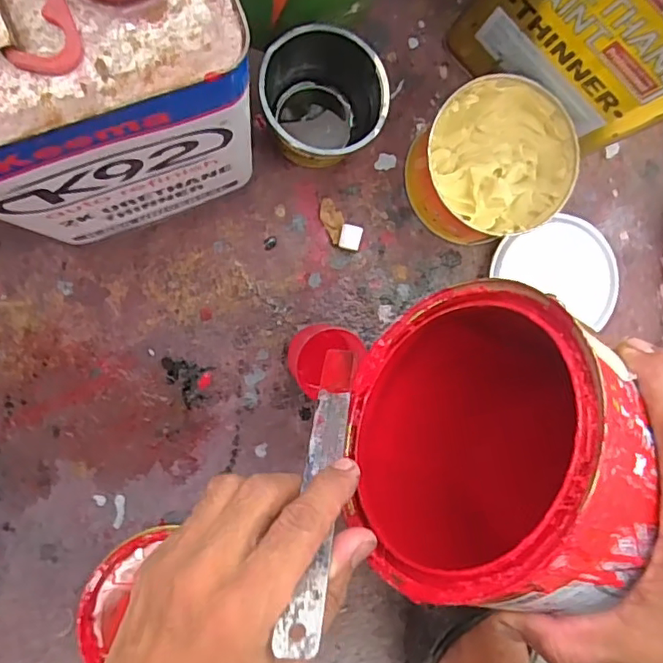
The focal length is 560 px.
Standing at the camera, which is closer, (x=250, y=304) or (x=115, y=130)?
(x=115, y=130)

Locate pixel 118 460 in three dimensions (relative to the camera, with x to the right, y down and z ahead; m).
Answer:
(-0.183, 0.111, 0.477)

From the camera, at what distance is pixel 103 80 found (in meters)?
0.231

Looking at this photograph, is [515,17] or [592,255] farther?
[592,255]

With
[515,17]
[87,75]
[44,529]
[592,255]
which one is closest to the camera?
[87,75]

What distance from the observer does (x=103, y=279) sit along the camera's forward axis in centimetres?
46.8

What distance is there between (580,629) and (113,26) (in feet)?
1.116

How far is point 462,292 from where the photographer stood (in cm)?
31.7

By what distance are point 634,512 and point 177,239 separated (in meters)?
0.385

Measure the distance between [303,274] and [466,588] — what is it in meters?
0.306

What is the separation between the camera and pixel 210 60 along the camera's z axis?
236mm

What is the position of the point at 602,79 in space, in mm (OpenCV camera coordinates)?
(193, -180, 396)

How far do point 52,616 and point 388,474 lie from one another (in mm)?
341

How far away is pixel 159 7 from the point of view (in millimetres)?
234

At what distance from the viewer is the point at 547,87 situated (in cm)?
44.1

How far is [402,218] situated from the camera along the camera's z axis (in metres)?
0.503

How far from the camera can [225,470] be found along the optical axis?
48.5cm

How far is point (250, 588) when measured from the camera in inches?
8.91

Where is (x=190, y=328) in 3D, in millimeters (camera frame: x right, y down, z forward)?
(-121, -3, 479)

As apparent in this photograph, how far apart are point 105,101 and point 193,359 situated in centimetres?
27.8

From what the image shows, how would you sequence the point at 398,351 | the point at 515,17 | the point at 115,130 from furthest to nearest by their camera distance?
the point at 515,17
the point at 398,351
the point at 115,130

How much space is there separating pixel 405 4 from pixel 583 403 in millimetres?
424

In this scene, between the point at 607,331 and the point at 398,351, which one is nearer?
the point at 398,351
